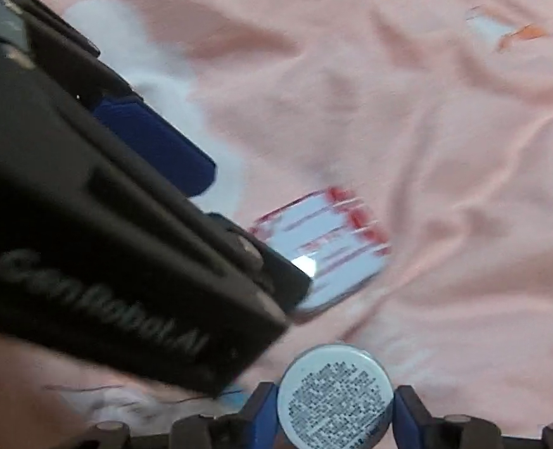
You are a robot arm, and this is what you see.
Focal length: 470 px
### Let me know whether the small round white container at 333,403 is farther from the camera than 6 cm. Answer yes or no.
Yes

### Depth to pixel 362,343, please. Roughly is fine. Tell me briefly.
From the lens, pixel 362,343 is about 8 in away.

